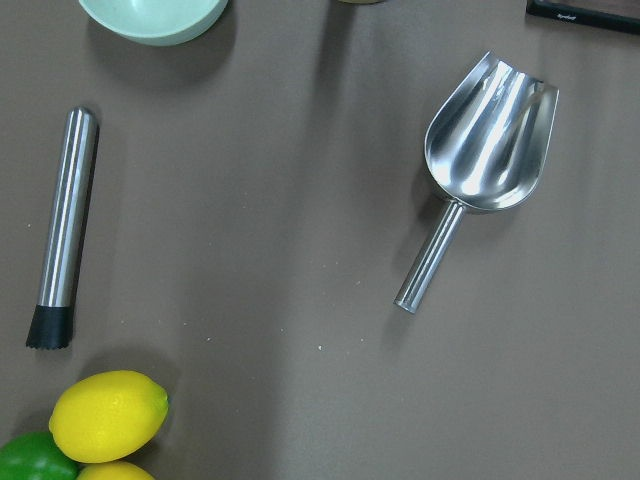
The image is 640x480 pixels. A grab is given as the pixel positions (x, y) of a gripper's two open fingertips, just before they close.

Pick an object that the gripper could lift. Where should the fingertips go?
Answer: [[45, 224], [96, 229]]

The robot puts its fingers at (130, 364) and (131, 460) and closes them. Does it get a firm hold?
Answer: Yes

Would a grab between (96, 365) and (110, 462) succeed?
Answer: Yes

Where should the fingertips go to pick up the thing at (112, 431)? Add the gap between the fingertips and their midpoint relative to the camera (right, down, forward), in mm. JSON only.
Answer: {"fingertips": [[114, 358], [116, 467]], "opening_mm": 86, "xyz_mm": [-166, 141, 373]}

